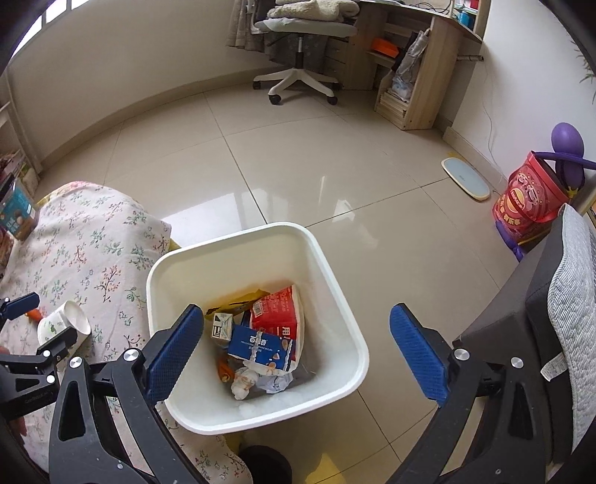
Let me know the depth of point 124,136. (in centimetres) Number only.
93.6

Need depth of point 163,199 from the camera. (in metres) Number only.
0.671

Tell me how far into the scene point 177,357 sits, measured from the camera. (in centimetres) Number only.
7.7

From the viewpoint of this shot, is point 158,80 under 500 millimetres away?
no

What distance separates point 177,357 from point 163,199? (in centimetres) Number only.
74.5

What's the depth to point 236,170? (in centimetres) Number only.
75.0

